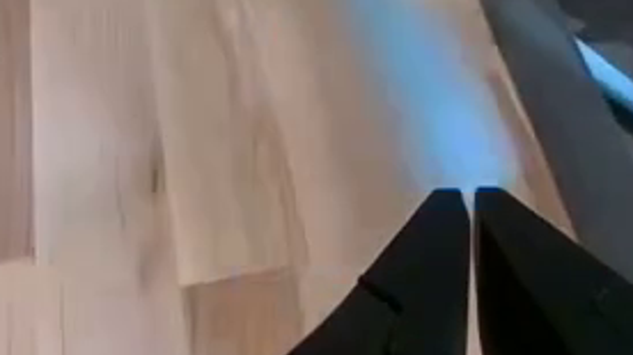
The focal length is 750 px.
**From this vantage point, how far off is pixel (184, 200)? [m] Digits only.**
0.276

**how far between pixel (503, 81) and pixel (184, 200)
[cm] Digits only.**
14.2

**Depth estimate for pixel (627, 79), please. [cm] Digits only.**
30.2

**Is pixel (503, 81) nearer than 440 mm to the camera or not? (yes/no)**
Yes

